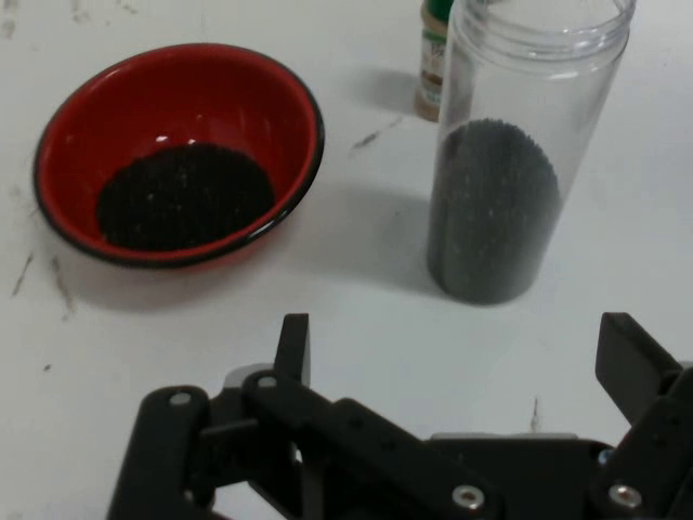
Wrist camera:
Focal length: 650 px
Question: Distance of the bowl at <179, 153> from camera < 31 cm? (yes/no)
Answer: No

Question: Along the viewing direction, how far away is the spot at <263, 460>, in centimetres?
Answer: 13.5 cm

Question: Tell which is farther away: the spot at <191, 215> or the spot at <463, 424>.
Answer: The spot at <191, 215>

